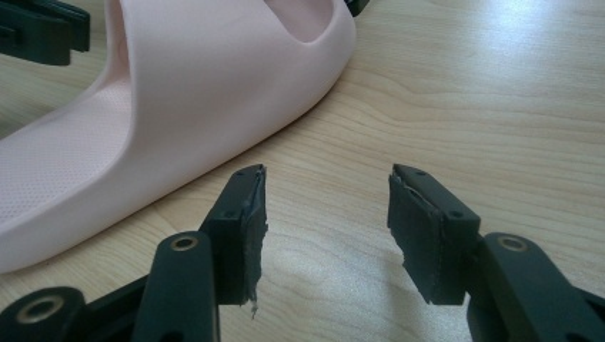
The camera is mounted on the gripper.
How far does the camera sit from the spot at column 73, row 57? Give it in inches.

About 11.4 inches

Can you tell how far the spot at column 206, row 205 is from the camera? Give it in inches.

About 6.2 inches

Which of the two, the spot at column 400, row 127 or the spot at column 488, row 187, is further from the camera?

The spot at column 400, row 127

The spot at column 226, row 154 — depth? Give it in inches.

About 6.5 inches

which one closer to camera, the spot at column 515, row 280 or the spot at column 347, row 305?

The spot at column 515, row 280

